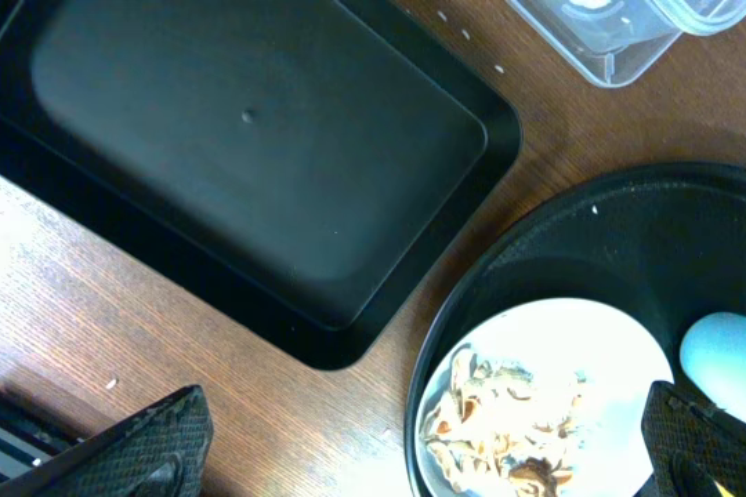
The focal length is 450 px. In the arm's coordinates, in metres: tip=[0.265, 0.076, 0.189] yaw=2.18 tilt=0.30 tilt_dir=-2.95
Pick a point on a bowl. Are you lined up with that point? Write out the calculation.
Bowl: at (560, 337)
Spot straight below the gripper: (392, 244)
Error right in the image: about 0.115 m
Error up in the image: about -0.066 m
Image right, in the arm's axes = (cos(yaw), sin(yaw)) = (cos(2.18), sin(2.18)) = (-0.572, 0.820)
Image up, in the arm's axes = (-sin(yaw), cos(yaw)) = (-0.820, -0.572)
Move = error right * image right + error up * image up = 0.115 * (-0.572, 0.820) + (-0.066) * (-0.820, -0.572) = (-0.012, 0.132) m
Target = tip + move = (0.265, 0.076) + (-0.012, 0.132) = (0.253, 0.208) m
Distance to move = sqrt((-0.012)^2 + 0.132^2) = 0.133 m
Lined up (within 0.02 m)? 0.133 >= 0.02, so no
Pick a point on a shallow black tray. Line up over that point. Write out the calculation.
Shallow black tray: at (283, 145)
Spot straight below the gripper: (392, 244)
Error right in the image: about -0.066 m
Error up in the image: about 0.062 m
Image right, in the arm's axes = (cos(yaw), sin(yaw)) = (cos(2.18), sin(2.18)) = (-0.572, 0.820)
Image up, in the arm's axes = (-sin(yaw), cos(yaw)) = (-0.820, -0.572)
Move = error right * image right + error up * image up = -0.066 * (-0.572, 0.820) + 0.062 * (-0.820, -0.572) = (-0.013, -0.090) m
Target = tip + move = (0.265, 0.076) + (-0.013, -0.090) = (0.252, -0.014) m
Distance to move = sqrt((-0.013)^2 + (-0.090)^2) = 0.091 m
Lined up to begin with (within 0.02 m)? 0.091 >= 0.02, so no
